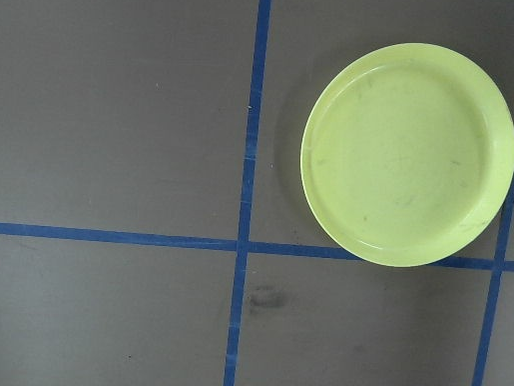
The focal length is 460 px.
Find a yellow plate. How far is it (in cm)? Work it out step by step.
Location: (408, 149)
Endpoints: (407, 44), (407, 265)
Apparent span = 265 - 44 = 221 px
Actual span ≈ 18.4 cm
Distance = focal length · actual span / apparent span = 460 · 18.4 / 221 = 38.3 cm
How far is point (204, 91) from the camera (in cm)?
38.6
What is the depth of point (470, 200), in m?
0.406
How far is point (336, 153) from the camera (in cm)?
39.6
